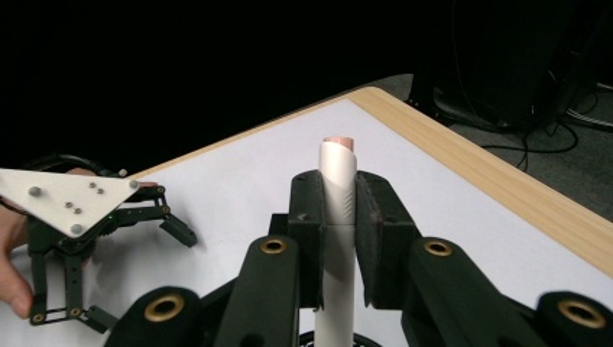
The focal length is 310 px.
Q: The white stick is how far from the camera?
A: 0.098 meters
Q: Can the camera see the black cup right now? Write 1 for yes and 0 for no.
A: 0
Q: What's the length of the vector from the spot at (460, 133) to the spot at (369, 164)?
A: 1.234 meters
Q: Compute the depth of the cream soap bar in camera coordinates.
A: This image doesn't seem to have a cream soap bar in it.
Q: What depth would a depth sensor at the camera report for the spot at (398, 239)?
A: 0.073 meters
